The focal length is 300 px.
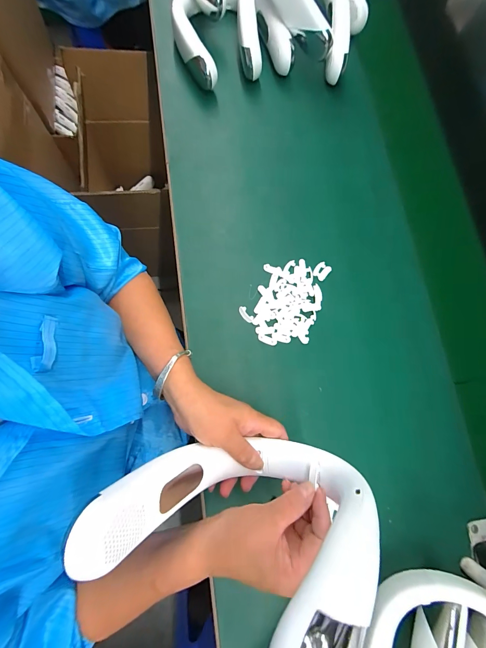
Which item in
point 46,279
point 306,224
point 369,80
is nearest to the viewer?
point 46,279

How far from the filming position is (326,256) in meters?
0.48

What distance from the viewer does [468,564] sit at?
0.41 meters

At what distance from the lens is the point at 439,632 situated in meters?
0.35

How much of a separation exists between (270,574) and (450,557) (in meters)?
0.32

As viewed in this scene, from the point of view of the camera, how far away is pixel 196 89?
20.35 inches

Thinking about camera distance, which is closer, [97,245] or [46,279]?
[46,279]

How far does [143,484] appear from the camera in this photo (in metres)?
0.25

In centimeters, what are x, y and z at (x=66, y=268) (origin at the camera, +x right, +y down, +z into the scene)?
(-16.0, -5.1, 27.3)

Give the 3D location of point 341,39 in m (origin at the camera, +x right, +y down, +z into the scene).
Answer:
(0.168, -0.488, 0.497)

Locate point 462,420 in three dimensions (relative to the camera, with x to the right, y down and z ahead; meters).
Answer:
(0.334, 0.146, 0.460)

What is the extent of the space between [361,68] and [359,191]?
256 millimetres

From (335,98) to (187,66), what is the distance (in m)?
0.28

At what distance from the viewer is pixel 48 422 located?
0.21 meters

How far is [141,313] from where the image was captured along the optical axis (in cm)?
37.3

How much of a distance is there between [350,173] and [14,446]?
57.1 centimetres

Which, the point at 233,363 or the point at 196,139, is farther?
the point at 196,139

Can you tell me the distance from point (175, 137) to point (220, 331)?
0.34 metres

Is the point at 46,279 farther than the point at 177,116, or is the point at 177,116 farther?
the point at 177,116

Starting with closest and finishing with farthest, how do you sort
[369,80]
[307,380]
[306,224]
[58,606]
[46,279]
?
[46,279]
[58,606]
[307,380]
[306,224]
[369,80]

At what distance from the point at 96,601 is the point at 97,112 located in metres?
1.10

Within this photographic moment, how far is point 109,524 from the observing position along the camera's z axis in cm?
21.9

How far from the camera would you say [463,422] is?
46.0 cm
